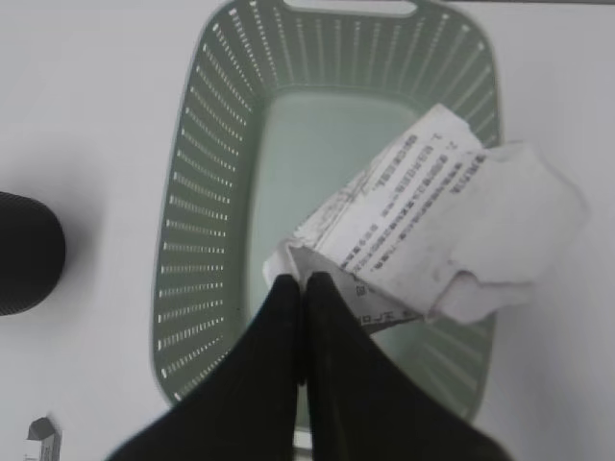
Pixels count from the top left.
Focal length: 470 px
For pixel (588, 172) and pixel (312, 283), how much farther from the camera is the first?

Pixel (588, 172) is farther by 191 millimetres.

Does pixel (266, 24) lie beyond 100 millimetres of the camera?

Yes.

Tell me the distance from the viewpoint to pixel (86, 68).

Pixel (86, 68) sits about 334 millimetres away.

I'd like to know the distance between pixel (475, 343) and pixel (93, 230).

My estimate is 245 millimetres.

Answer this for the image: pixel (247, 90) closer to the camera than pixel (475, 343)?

No.

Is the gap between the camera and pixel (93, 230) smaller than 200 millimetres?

No.

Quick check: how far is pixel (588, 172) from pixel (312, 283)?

Around 264 millimetres.

